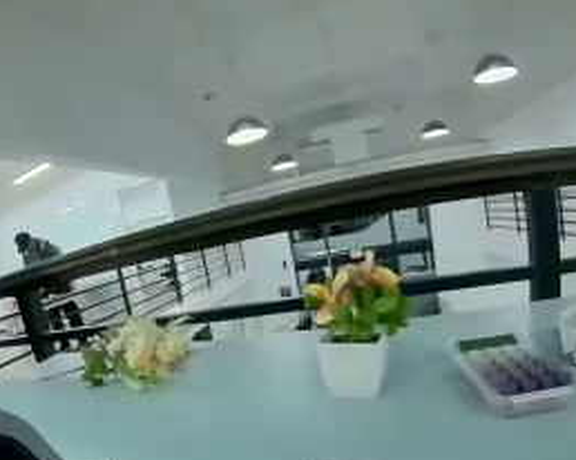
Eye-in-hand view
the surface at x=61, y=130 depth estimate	9 ft
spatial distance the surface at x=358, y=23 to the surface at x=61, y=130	12 ft
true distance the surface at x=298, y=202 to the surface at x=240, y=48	13 ft
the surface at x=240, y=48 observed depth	13 ft
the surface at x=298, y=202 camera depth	2 ft
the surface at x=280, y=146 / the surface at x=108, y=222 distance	11 ft
